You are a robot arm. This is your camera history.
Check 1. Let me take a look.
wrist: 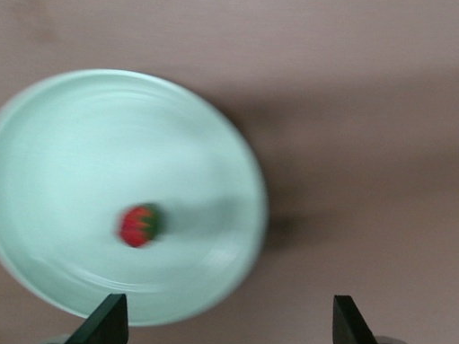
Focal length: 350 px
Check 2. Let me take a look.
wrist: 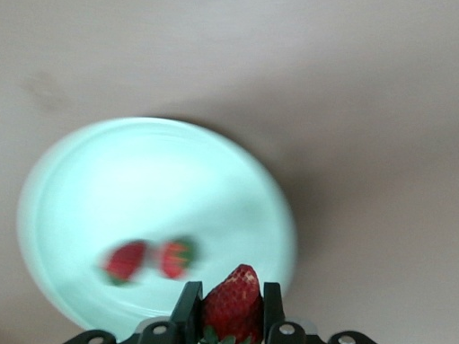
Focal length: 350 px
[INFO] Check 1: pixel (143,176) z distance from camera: 26.5 centimetres.
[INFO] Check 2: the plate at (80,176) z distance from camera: 26.9 centimetres.
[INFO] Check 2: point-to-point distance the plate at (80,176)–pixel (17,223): 7.8 centimetres.
